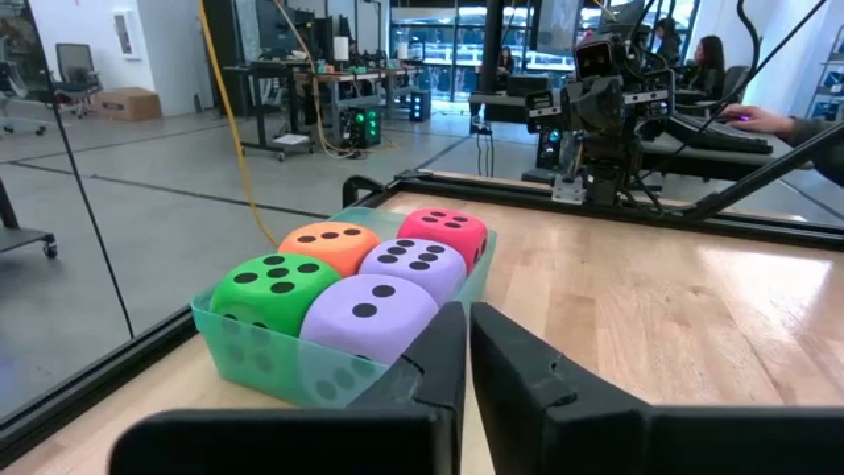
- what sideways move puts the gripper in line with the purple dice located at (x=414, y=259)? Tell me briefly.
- Looks like 0.020 m left.
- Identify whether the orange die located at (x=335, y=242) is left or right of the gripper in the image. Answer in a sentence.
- That's left.
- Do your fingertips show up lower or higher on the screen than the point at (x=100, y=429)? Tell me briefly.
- In the photo, the fingertips appear higher than the point at (x=100, y=429).
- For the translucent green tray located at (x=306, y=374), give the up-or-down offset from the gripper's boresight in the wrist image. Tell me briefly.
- Just 0.132 m down.
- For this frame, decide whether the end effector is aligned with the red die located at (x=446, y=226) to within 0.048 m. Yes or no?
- No
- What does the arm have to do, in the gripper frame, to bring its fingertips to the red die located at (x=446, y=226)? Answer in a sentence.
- Measured from the fingertips in the gripper frame, the red die located at (x=446, y=226) lies 0.009 m right, 0.074 m down and 0.307 m forward.
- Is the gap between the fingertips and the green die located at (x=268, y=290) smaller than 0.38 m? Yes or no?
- Yes
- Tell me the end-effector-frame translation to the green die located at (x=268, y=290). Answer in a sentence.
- In the end effector's own frame, reaching the green die located at (x=268, y=290) takes a move of 0.122 m left, 0.080 m down and 0.175 m forward.
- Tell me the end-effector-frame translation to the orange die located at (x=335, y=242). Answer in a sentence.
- Move the gripper 0.092 m left, 0.076 m down and 0.265 m forward.
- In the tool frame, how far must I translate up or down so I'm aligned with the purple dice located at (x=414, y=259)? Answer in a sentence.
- It's 0.080 m down.
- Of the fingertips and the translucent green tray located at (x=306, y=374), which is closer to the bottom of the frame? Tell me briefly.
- The translucent green tray located at (x=306, y=374) is nearer the bottom of the frame than the fingertips.
